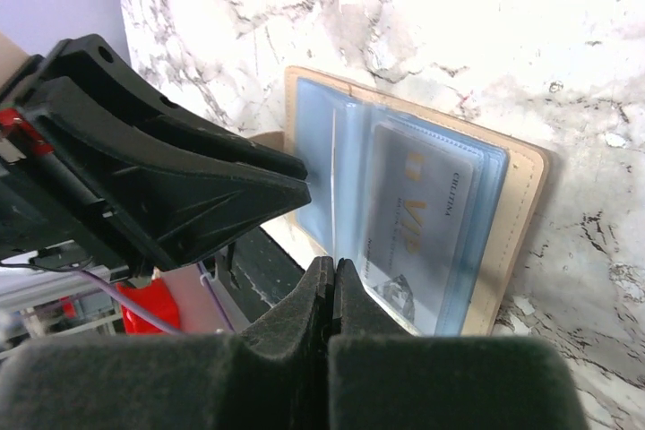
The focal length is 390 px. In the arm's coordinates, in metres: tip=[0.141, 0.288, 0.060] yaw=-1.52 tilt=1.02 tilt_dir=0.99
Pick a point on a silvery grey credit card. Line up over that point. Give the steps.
Silvery grey credit card: pixel (420, 176)
Spot straight below the gripper: (414, 239)
Gap right in the picture: about 0.002 m
Gap up in the picture: about 0.029 m
Picture right, in the arm's axes = (cos(yaw), sin(yaw)) = (cos(-1.52), sin(-1.52)) = (0.051, -0.999)
Picture up, in the arm's axes = (-sin(yaw), cos(yaw)) = (0.999, 0.051)
Move = gap right * picture right + gap up * picture up = 0.002 * (0.051, -0.999) + 0.029 * (0.999, 0.051) = (0.029, -0.001) m
New position = tip + move = (0.141, 0.288) + (0.029, -0.001) = (0.170, 0.287) m
Distance to move = sqrt(0.029^2 + (-0.001)^2) = 0.029 m
Lined up already (within 0.02 m)? 0.029 >= 0.02, so no
